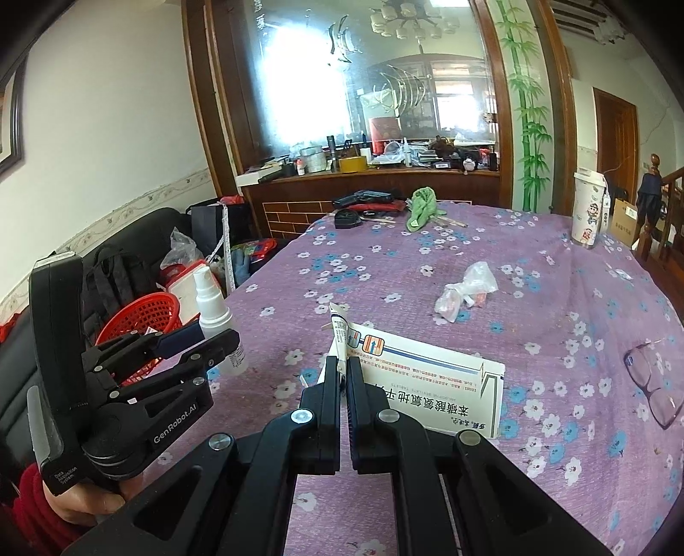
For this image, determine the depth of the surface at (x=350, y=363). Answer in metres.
I'd say 0.117 m.

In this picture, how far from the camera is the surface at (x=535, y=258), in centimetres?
The depth is 39.7 cm.

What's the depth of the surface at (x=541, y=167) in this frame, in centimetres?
Somewhere near 68.4 cm.

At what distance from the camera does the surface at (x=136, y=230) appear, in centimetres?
That's 103.5 cm.

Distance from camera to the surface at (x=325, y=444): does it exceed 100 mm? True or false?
False.

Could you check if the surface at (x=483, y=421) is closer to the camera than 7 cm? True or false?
False.

